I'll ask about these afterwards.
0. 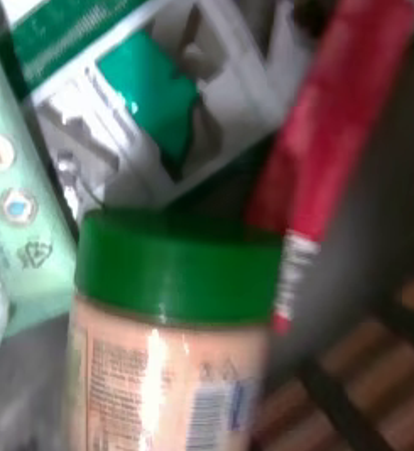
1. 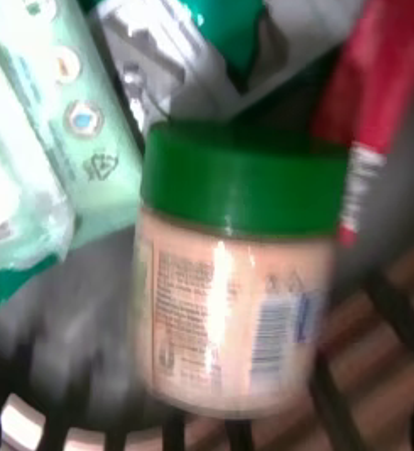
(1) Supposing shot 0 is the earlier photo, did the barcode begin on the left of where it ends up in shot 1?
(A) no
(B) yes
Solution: (B) yes
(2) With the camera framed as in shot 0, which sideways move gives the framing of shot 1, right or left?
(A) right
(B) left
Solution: (B) left
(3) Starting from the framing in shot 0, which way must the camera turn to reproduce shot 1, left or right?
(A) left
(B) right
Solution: (A) left
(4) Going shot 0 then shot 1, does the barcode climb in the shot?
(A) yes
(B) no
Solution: (A) yes
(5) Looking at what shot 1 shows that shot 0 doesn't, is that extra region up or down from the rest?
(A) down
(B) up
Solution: (A) down
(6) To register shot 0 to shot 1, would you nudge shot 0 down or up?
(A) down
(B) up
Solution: (B) up
